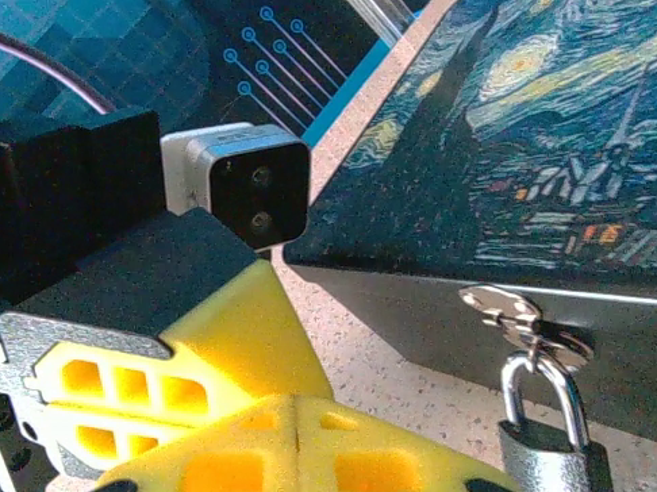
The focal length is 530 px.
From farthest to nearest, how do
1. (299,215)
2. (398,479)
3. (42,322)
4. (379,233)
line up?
(299,215) → (379,233) → (42,322) → (398,479)

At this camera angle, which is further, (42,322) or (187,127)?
(187,127)

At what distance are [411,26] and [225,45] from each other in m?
0.23

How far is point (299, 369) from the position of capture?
0.381ft

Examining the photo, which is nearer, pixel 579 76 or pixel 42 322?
pixel 42 322

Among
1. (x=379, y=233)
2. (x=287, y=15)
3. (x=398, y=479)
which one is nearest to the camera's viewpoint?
(x=398, y=479)

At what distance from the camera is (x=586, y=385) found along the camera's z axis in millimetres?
161

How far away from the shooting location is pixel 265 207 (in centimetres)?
19.2

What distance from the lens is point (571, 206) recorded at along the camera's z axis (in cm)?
12.8

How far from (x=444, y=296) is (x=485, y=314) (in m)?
0.01

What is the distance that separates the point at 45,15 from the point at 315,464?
25.26 inches

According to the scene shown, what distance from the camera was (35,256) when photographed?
0.13 metres

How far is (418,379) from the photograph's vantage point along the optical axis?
25.2 cm

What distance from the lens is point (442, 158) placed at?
0.19 meters

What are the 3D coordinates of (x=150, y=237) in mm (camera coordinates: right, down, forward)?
(-45, -2, 132)

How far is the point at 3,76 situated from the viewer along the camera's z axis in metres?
0.54

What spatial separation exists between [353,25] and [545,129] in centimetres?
61.9

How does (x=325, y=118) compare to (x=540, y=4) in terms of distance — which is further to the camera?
(x=325, y=118)

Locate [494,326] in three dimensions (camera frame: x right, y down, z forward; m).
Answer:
(0.047, 0.023, 0.156)

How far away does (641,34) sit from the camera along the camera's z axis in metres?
0.15

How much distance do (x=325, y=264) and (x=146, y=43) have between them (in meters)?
0.52

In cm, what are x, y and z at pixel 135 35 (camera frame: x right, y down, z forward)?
(-22.6, -24.7, 59.6)

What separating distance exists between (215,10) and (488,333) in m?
0.59
